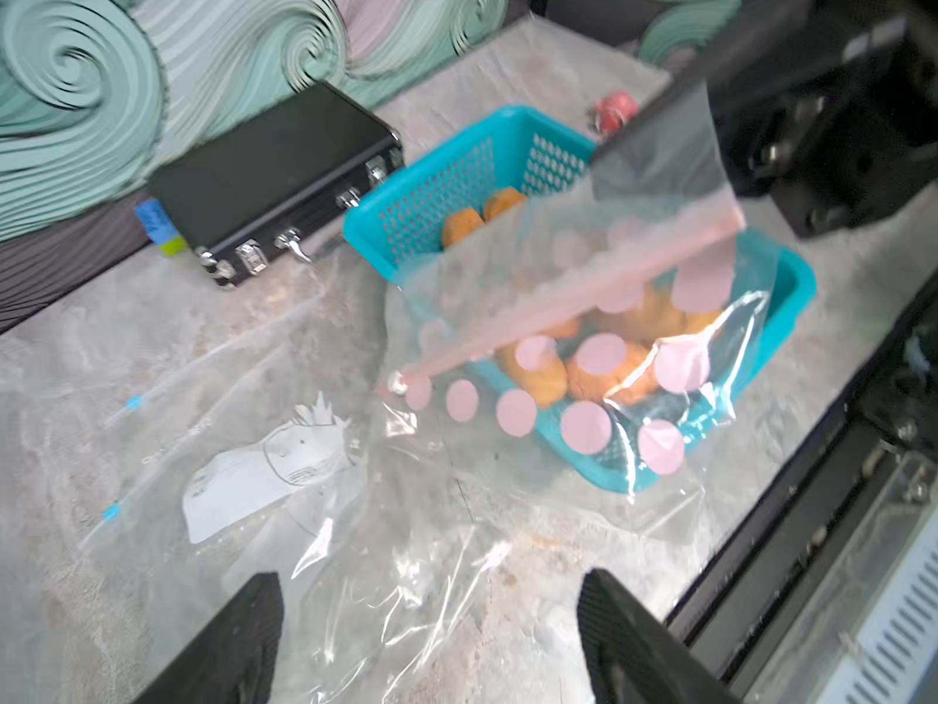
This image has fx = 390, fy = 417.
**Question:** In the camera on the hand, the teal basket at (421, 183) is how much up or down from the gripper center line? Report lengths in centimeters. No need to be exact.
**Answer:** 5cm up

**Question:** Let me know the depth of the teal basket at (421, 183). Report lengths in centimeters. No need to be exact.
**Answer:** 43cm

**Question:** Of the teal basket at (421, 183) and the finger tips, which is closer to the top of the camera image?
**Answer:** the teal basket at (421, 183)

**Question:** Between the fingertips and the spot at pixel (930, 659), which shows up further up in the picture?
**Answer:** the fingertips

